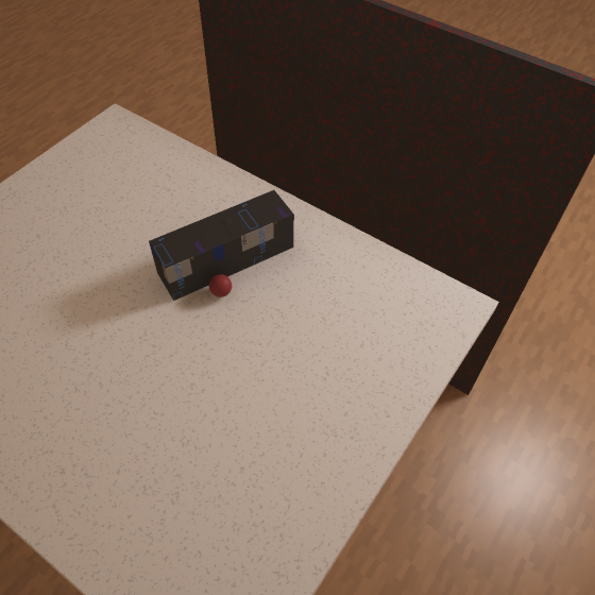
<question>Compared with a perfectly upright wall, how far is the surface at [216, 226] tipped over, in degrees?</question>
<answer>90</answer>
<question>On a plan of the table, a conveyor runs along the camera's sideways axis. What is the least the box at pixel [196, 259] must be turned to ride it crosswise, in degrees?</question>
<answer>58</answer>
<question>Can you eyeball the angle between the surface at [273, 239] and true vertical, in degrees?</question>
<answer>0</answer>
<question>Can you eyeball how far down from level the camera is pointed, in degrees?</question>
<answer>54</answer>
